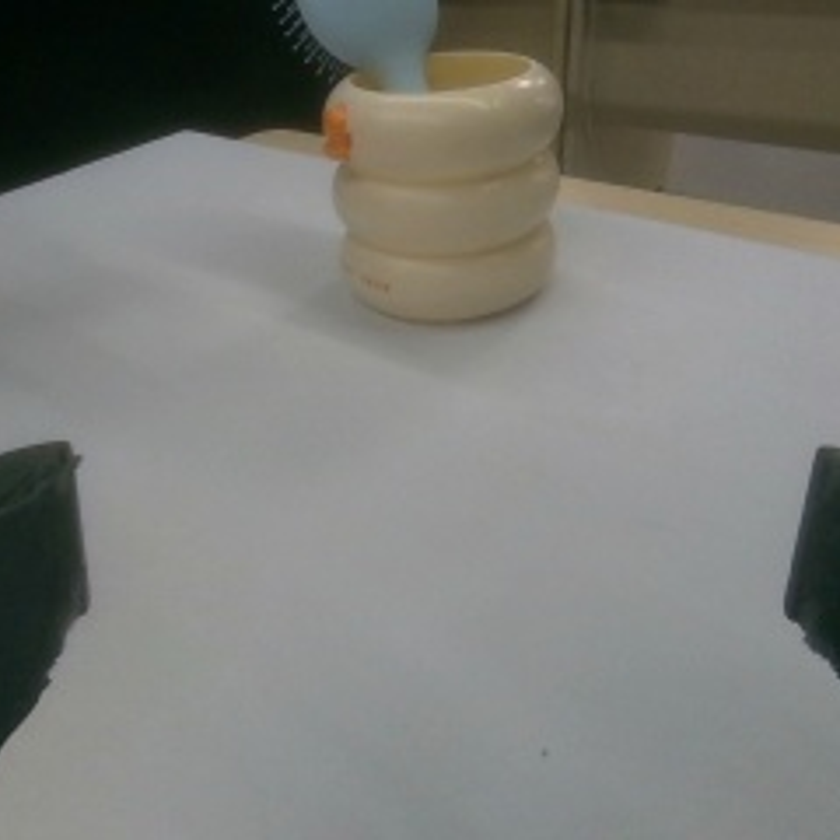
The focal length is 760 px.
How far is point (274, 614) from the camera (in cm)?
22.1
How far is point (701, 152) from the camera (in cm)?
160.0
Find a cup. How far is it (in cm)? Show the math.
Location: (442, 152)
Opposite edges: (334, 187), (558, 187)
Apparent size = 558 − 334 = 224 px
Real size ≈ 9.7 cm
Distance from the camera = focal length × real size / apparent size = 760 × 9.7 / 224 = 32.9 cm
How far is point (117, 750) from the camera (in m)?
0.19
